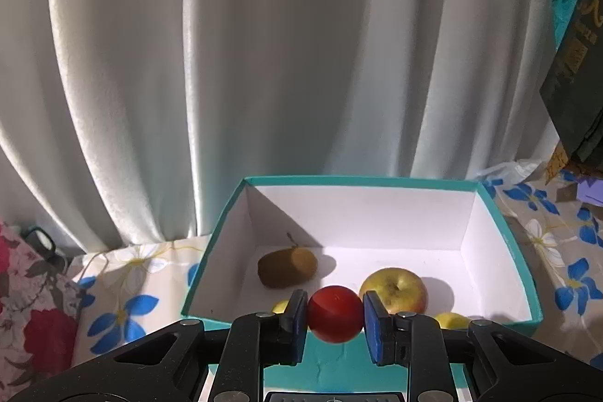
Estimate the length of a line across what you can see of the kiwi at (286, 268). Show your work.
True span: about 7.2 cm
Edges: (257, 274), (318, 262)
Span in pixels = sqrt((318 - 257)^2 + (274 - 262)^2) = 62 px
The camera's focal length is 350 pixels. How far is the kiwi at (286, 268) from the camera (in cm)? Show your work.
Depth = focal length * true span / span in pixels = 350 * 7.2 / 62 = 40.6 cm
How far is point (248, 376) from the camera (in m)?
0.069
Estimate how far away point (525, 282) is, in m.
0.267
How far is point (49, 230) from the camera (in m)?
0.405
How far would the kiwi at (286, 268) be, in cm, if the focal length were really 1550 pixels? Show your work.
Depth = focal length * true span / span in pixels = 1550 * 7.2 / 62 = 180.0 cm
